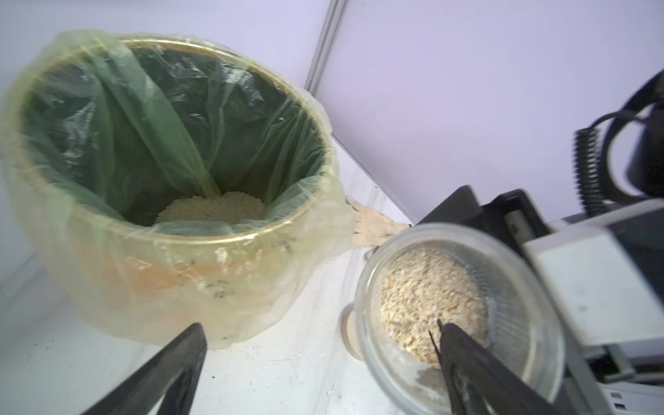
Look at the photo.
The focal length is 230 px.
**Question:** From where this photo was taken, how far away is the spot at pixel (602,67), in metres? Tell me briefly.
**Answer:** From the lens, the spot at pixel (602,67) is about 0.378 metres away.

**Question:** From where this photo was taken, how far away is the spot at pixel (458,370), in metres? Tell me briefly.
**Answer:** From the lens, the spot at pixel (458,370) is about 0.085 metres away.

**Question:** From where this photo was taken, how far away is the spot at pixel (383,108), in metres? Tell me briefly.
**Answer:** From the lens, the spot at pixel (383,108) is about 0.638 metres away.

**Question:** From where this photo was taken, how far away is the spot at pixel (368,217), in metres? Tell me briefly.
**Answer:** From the lens, the spot at pixel (368,217) is about 0.575 metres away.

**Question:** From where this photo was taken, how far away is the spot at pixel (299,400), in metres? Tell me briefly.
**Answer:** From the lens, the spot at pixel (299,400) is about 0.333 metres away.

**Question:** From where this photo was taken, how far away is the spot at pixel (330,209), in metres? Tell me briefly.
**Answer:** From the lens, the spot at pixel (330,209) is about 0.199 metres away.

